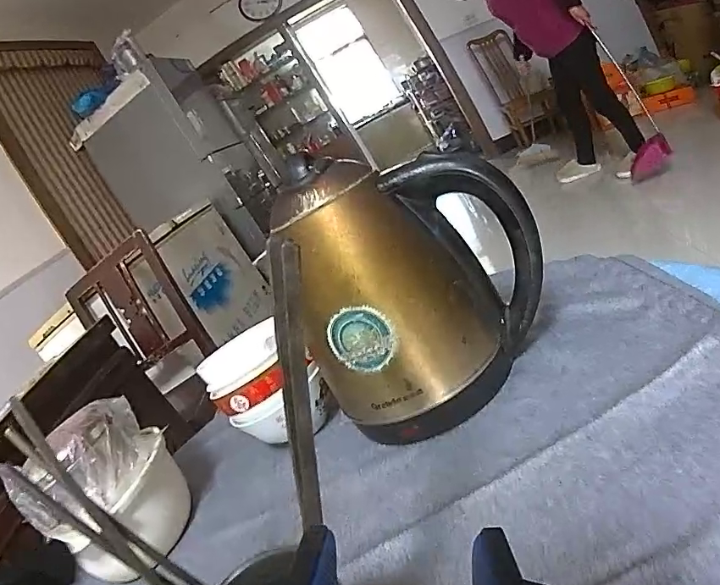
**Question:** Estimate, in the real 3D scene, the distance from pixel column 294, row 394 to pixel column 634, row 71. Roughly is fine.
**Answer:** 443 cm

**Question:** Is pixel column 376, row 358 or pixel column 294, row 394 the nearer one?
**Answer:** Pixel column 294, row 394

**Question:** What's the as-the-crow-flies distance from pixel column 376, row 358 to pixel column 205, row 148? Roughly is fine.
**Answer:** 267 cm

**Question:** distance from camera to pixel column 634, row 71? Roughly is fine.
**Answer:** 354 cm

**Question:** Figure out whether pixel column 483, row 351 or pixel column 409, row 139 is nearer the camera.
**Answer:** Pixel column 483, row 351

